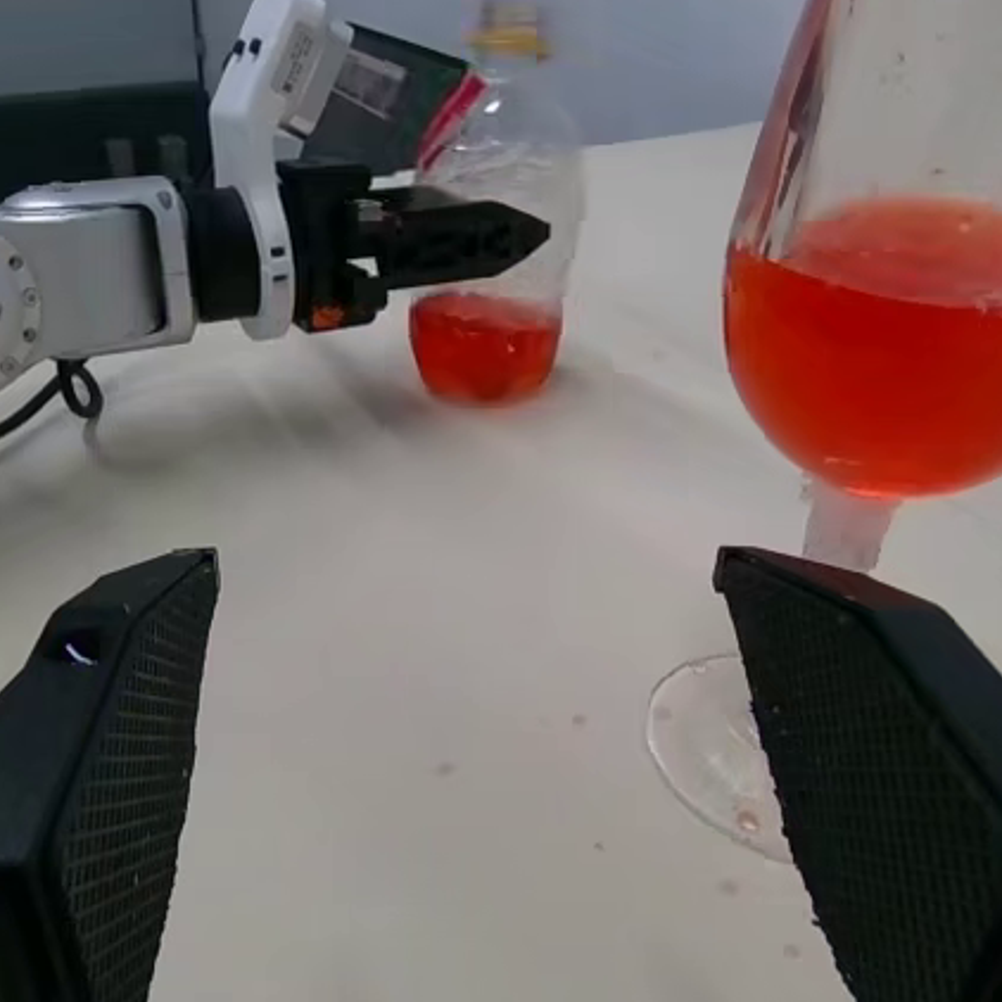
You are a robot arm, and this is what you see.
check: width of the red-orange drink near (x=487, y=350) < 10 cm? Yep.
